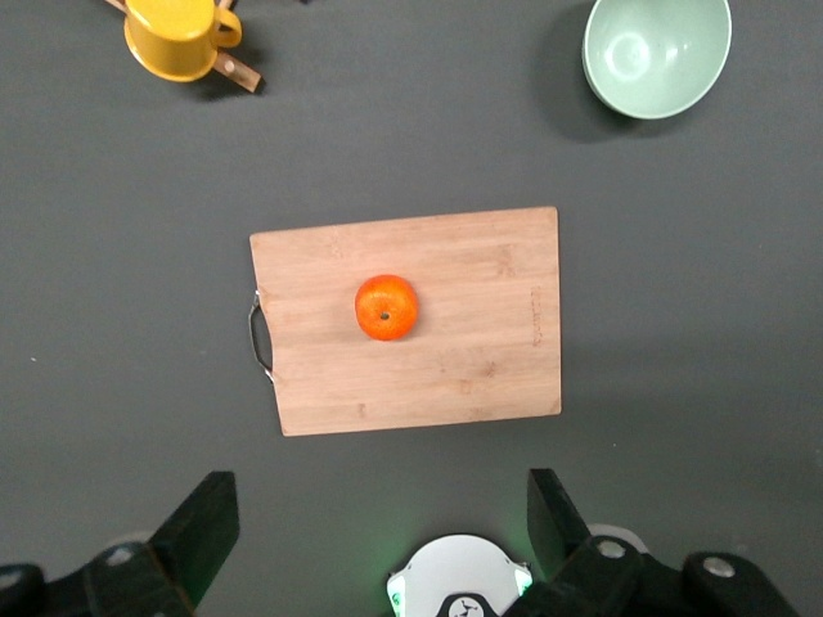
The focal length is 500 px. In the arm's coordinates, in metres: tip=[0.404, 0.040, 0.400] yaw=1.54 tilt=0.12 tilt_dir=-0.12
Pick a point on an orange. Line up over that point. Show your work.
Orange: pixel (387, 298)
Going straight down, the gripper lands at: (408, 305)
Offset right in the picture: about -0.021 m
Offset up in the picture: about 0.007 m
Picture right, in the arm's axes = (cos(yaw), sin(yaw)) = (cos(1.54), sin(1.54)) = (0.031, 1.000)
Picture up, in the arm's axes = (-sin(yaw), cos(yaw)) = (-1.000, 0.031)
Move = offset right * picture right + offset up * picture up = -0.021 * (0.031, 1.000) + 0.007 * (-1.000, 0.031) = (-0.008, -0.021) m
Goal = tip + move = (0.404, 0.040) + (-0.008, -0.021) = (0.396, 0.019) m
Distance to move = sqrt((-0.008)^2 + (-0.021)^2) = 0.022 m
Lined up before moving (within 0.02 m)? 0.022 >= 0.02, so no
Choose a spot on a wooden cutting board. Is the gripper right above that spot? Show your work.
Wooden cutting board: pixel (479, 359)
Going straight down, the gripper lands at: (408, 305)
Offset right in the picture: about 0.076 m
Offset up in the picture: about -0.074 m
Picture right, in the arm's axes = (cos(yaw), sin(yaw)) = (cos(1.54), sin(1.54)) = (0.031, 1.000)
Picture up, in the arm's axes = (-sin(yaw), cos(yaw)) = (-1.000, 0.031)
Move = offset right * picture right + offset up * picture up = 0.076 * (0.031, 1.000) + (-0.074) * (-1.000, 0.031) = (0.076, 0.074) m
Goal = tip + move = (0.404, 0.040) + (0.076, 0.074) = (0.480, 0.114) m
Distance to move = sqrt(0.076^2 + 0.074^2) = 0.106 m
Lined up (within 0.02 m)? 0.106 >= 0.02, so no
